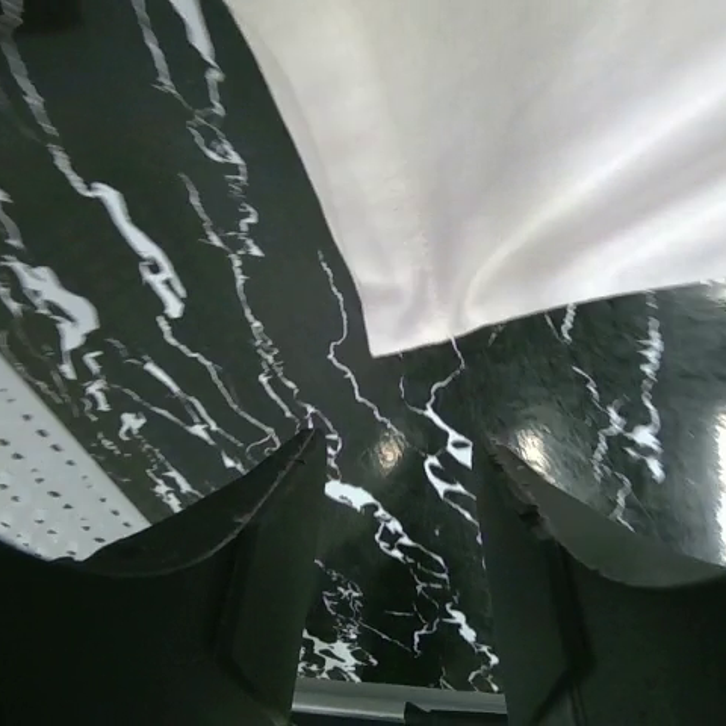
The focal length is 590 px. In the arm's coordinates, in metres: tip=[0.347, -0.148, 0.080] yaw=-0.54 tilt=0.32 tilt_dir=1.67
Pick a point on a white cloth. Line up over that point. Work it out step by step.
White cloth: at (516, 158)
Where the gripper would land: (435, 324)
Error right in the image ≈ 0.021 m
Error up in the image ≈ 0.057 m
Image right, in the arm's axes = (cos(yaw), sin(yaw)) = (cos(-0.54), sin(-0.54)) = (0.858, -0.514)
Image up, in the arm's axes = (-sin(yaw), cos(yaw)) = (0.514, 0.858)
Move = error right × image right + error up × image up = 0.021 × (0.858, -0.514) + 0.057 × (0.514, 0.858) = (0.047, 0.038) m
Target = tip + move = (0.347, -0.148) + (0.047, 0.038) = (0.394, -0.110) m
Length of the move = √(0.047² + 0.038²) = 0.060 m
Lined up already (within 0.02 m)? 0.060 ≥ 0.02, so no
